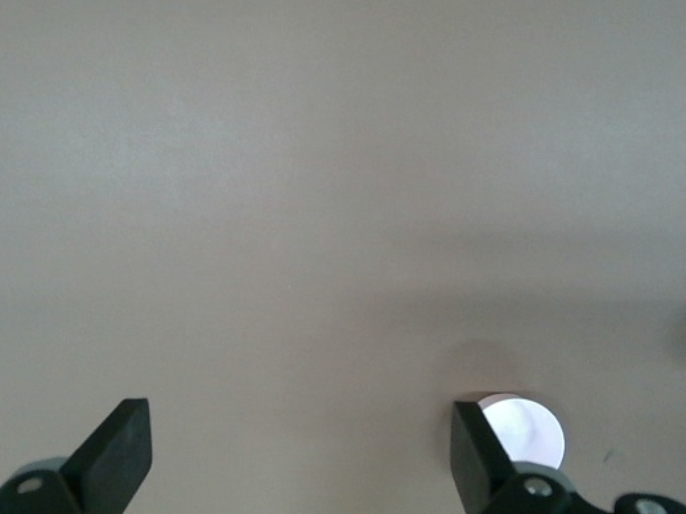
In this picture, how far from the camera is the point at (132, 56)? (Unit: cm) Digits only.
=> 57.9
In this picture, how far from the camera is the point at (383, 332)? (Unit: cm) Digits only.
=> 62.8
In this picture, how far from the camera is the point at (25, 245)? (Unit: cm) Digits only.
=> 60.6
In this picture, how far from the camera is the point at (348, 501)? (Unit: cm) Digits only.
=> 65.7
In this picture, how far from the camera is the point at (201, 1)? (Unit: cm) Digits only.
=> 57.2
In this picture, how far from the camera is the point at (466, 94)? (Unit: cm) Digits only.
=> 59.2
Camera-to-point at (137, 194) range? (Unit: cm) Digits only.
=> 60.0
how far away is the point at (25, 245) from the point at (348, 501)
(Unit: cm) Digits only.
=> 51.0
